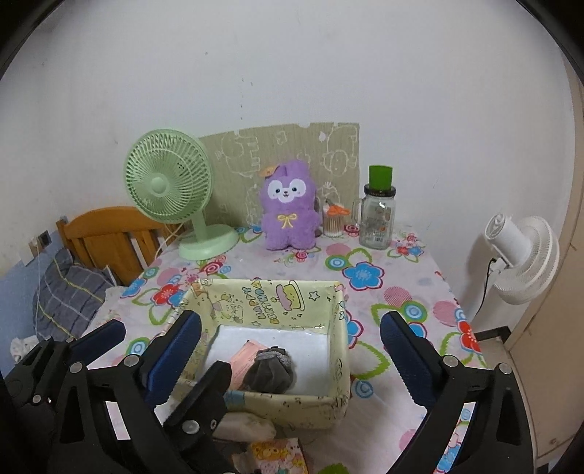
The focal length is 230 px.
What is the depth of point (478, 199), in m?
0.521
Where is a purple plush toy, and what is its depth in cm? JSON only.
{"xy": [288, 205], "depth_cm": 50.6}
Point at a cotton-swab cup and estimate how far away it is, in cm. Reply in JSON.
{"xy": [334, 218], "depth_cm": 54.3}
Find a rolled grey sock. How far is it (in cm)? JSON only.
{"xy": [268, 371], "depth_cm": 22.5}
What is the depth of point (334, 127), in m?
0.505
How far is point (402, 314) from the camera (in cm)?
32.7
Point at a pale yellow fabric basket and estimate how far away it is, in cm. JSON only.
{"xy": [339, 339], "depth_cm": 19.8}
